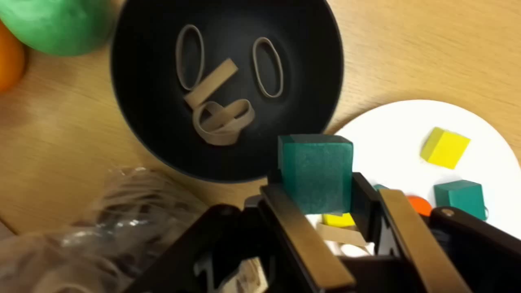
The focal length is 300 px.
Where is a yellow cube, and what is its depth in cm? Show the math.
Position in the image: (445, 145)
Edges: (437, 164), (451, 133)
Span in the image = √((451 - 437)² + (164 - 133)²) = 34 px
Real span ≈ 3.1 cm
Distance = focal length × real span / span in the image = 300 × 3.1 / 34 = 27.4 cm
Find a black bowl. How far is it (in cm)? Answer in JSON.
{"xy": [295, 22], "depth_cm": 25.2}
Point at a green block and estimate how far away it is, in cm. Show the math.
Position in the image: (315, 155)
Edges: (281, 174), (351, 174)
Span in the image = 351 - 281 = 70 px
Real span ≈ 3.7 cm
Distance = focal length × real span / span in the image = 300 × 3.7 / 70 = 15.9 cm
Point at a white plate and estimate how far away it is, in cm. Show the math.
Position in the image: (388, 132)
Edges: (424, 197), (457, 106)
Span in the image = √((457 - 424)² + (197 - 106)²) = 97 px
Real span ≈ 9.2 cm
Distance = focal length × real span / span in the image = 300 × 9.2 / 97 = 28.5 cm
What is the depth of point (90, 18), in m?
0.229
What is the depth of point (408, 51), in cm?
28.5
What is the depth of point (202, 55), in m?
0.271
